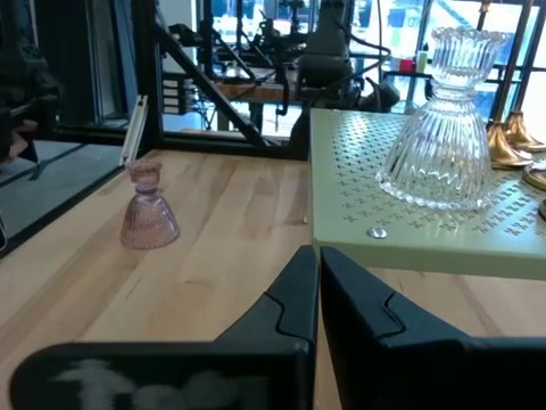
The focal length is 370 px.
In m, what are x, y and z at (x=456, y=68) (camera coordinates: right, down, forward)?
(0.101, -0.075, 0.197)

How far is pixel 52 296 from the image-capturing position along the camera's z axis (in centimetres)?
35.5

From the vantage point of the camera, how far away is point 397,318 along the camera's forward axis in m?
0.065

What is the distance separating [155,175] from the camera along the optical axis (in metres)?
0.432

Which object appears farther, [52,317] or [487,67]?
[52,317]

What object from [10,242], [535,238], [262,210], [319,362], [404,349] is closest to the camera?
[404,349]

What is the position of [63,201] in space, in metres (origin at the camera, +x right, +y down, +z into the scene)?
(-0.298, -0.006, 0.540)

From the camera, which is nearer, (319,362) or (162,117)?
(319,362)

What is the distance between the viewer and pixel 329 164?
0.847 ft

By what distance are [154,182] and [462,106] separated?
1.106ft

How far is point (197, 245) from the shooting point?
451 millimetres

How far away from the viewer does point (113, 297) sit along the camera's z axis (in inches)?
14.11

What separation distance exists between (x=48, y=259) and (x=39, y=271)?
0.95 inches

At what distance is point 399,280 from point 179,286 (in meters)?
0.233

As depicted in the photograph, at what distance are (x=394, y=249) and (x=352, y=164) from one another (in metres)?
0.110

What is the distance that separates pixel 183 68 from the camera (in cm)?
70.3

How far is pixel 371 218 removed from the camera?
0.184 m

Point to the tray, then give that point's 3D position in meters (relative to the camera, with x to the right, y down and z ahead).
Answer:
(355, 188), at (0.050, -0.010, 0.219)
